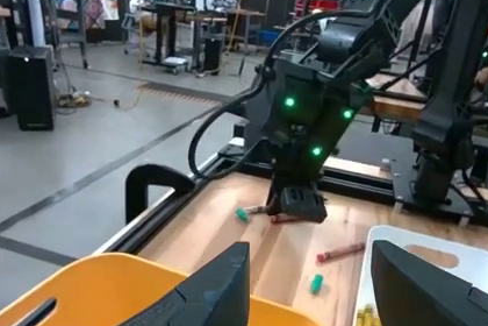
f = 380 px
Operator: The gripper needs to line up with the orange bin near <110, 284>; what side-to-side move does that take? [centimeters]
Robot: For the orange bin near <110, 284>: 14.5 centimeters left.
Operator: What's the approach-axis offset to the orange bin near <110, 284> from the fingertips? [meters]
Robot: About 0.158 meters, forward only.
